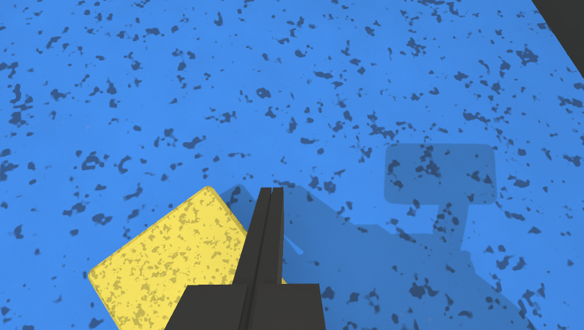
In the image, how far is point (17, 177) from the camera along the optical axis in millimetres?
175

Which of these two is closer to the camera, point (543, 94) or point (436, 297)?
point (436, 297)

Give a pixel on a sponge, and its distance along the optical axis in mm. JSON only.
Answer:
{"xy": [170, 262], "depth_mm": 138}

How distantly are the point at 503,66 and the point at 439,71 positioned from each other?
0.162 feet

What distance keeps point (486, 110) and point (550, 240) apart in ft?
0.295

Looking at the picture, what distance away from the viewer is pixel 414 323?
16.2 cm

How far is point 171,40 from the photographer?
0.210 m

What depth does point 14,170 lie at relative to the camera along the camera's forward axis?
17.6cm

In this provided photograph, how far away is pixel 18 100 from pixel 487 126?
1.001ft

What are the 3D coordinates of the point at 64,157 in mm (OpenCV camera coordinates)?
(-136, -4, 180)

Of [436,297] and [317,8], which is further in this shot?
[317,8]

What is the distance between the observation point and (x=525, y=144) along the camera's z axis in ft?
0.657

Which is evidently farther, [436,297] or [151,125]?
[151,125]

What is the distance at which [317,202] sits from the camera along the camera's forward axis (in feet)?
0.591

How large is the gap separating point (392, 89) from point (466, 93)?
0.173ft

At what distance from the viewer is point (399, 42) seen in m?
0.221

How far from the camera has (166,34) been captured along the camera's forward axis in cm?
21.1

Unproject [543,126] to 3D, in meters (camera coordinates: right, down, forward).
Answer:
(0.171, -0.027, 0.205)
